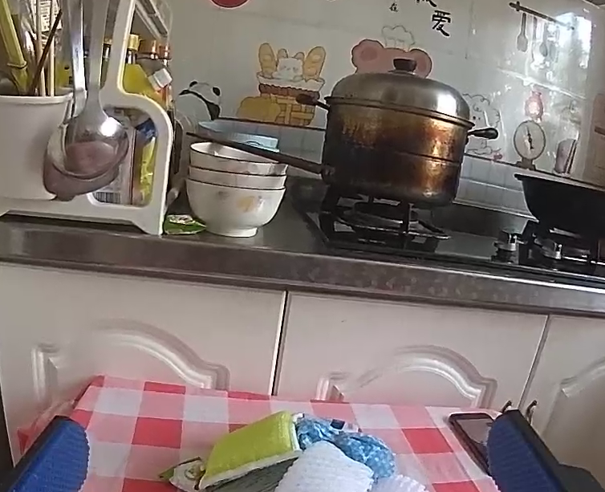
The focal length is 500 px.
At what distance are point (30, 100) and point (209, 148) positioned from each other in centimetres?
24.4

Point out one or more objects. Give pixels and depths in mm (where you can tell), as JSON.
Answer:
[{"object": "green-and-white wrapper", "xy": [249, 445], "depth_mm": 425}, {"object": "crumpled blue net", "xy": [346, 445]}]

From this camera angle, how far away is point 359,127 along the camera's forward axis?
793 millimetres

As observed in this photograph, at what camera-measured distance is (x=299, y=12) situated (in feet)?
3.419

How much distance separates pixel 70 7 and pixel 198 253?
0.333m

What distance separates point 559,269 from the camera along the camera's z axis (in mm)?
740

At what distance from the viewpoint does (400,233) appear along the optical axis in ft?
2.625

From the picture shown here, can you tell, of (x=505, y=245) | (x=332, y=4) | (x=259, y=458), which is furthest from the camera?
(x=332, y=4)

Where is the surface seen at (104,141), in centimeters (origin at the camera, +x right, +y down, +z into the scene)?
(-21.5, -11.7, 50.2)

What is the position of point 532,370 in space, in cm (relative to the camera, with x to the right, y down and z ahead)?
(37.5, 19.7, 72.2)

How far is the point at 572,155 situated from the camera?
1216mm

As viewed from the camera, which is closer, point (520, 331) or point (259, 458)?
point (259, 458)

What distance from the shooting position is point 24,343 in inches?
23.47

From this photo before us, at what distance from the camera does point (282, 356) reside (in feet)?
2.141

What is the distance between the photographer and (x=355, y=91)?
799 mm

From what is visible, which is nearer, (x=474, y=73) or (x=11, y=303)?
(x=11, y=303)

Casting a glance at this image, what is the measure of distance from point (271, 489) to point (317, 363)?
0.258m

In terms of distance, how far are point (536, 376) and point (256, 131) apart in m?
0.771
